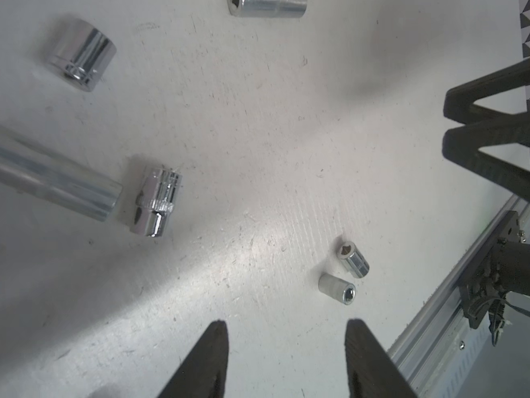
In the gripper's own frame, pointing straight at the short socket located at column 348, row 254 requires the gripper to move down.
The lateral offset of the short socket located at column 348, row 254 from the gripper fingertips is 59 mm right.
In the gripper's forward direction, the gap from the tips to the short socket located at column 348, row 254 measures 87 mm.
